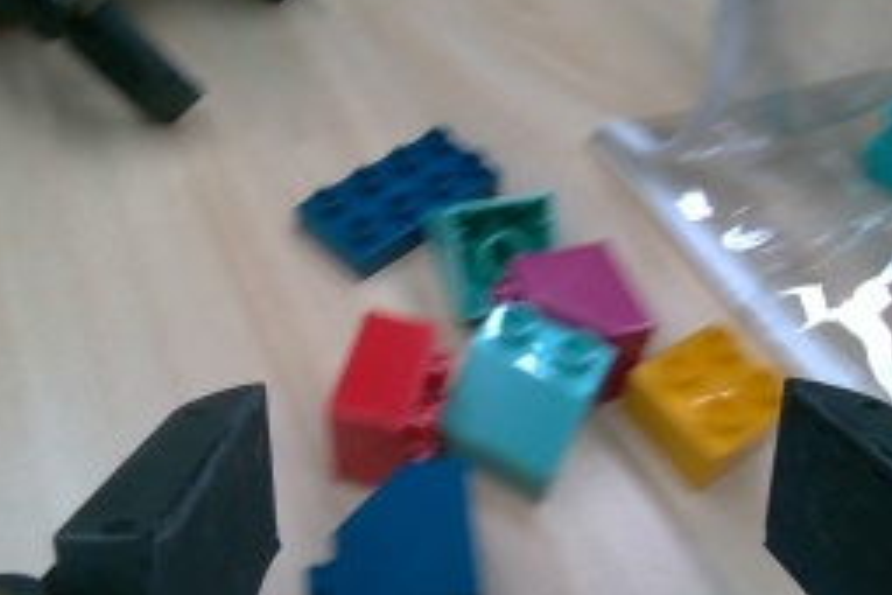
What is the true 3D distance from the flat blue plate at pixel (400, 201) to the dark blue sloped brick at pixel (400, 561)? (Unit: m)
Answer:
0.129 m.
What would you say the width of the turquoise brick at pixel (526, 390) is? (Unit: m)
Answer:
0.032 m.
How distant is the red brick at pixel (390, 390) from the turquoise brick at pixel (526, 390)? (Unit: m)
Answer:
0.032 m.
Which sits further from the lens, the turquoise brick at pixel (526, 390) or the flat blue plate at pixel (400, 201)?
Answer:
The flat blue plate.
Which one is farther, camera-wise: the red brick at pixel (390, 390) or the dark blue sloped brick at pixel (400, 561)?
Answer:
The red brick.
